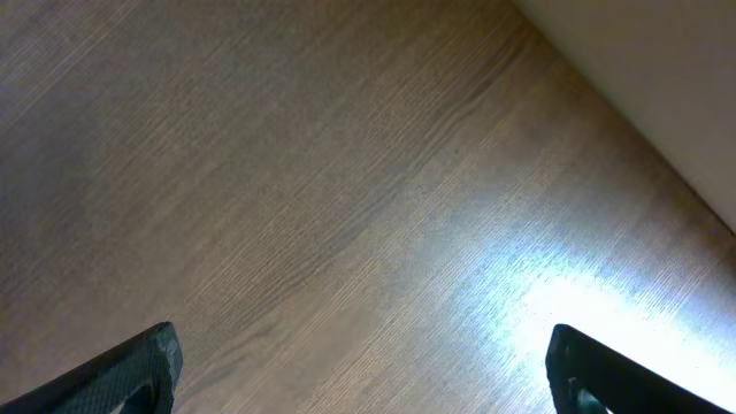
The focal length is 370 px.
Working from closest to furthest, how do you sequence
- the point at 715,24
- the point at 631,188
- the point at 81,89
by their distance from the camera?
the point at 715,24 < the point at 81,89 < the point at 631,188

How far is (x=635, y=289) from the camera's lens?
1.212ft

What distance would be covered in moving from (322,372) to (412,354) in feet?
0.27

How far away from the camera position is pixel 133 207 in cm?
31.4

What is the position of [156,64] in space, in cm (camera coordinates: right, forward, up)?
(-17.8, 31.6, 12.0)

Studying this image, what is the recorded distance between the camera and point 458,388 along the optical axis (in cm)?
34.7

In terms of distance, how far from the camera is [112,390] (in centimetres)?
7.0

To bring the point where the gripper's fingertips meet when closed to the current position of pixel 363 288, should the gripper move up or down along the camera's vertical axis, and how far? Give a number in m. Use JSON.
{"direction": "down", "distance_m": 0.039}

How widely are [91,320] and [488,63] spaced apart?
41.7 centimetres

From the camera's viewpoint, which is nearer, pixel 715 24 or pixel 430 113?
pixel 715 24

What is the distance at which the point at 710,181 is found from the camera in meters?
0.35

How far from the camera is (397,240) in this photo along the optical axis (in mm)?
341

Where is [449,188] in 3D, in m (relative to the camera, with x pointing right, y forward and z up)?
(0.078, 0.347, 0.016)

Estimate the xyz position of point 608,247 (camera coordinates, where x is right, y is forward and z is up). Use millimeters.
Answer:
(242, 366, -42)

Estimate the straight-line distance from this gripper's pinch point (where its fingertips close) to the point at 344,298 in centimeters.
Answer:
24.5

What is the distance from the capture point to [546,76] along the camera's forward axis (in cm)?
35.9

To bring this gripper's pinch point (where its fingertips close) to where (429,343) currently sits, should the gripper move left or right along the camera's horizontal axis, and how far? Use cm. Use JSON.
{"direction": "right", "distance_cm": 6.0}

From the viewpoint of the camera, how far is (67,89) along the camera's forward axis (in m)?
0.31

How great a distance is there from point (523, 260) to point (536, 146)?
11.0cm

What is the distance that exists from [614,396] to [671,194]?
405 mm

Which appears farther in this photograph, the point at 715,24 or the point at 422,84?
the point at 422,84

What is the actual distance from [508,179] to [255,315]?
26.3 centimetres

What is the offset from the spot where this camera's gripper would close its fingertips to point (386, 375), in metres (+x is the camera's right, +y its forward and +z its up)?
(0.021, 0.244, -0.120)

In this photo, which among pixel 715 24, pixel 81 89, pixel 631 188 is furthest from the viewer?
pixel 631 188

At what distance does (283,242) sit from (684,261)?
401 mm

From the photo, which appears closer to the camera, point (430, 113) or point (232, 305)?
point (232, 305)

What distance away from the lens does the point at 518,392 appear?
354 millimetres
